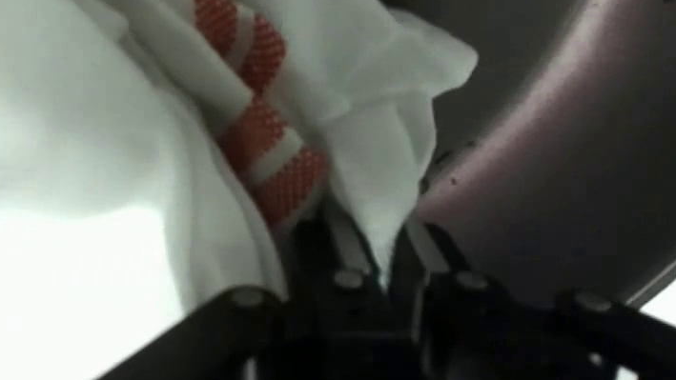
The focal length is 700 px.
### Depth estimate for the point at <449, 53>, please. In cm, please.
about 18.0 cm

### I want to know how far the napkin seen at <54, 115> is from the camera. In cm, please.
about 14.3 cm

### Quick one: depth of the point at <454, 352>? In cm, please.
about 12.3 cm

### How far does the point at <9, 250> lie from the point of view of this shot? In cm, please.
about 15.0 cm

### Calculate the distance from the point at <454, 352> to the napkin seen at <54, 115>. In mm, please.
about 93 mm

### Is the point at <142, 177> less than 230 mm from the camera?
yes

